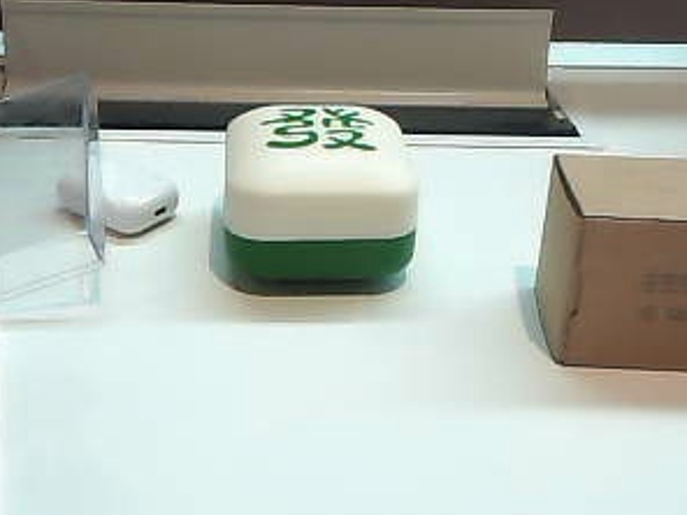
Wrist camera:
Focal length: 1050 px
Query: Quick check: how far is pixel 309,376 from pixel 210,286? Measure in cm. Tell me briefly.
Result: I get 8.1 cm.
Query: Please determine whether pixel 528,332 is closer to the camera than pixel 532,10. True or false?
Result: True
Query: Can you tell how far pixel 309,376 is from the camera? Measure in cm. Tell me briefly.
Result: It's roughly 41.6 cm from the lens.
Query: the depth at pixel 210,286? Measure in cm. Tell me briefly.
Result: The depth is 47.3 cm.
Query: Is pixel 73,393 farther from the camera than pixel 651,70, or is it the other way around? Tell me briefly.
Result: Pixel 651,70, it's more distant.
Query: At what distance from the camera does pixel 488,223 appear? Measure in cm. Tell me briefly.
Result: Maybe 54.3 cm.
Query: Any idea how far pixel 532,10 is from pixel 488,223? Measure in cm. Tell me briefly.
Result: Around 22.5 cm.
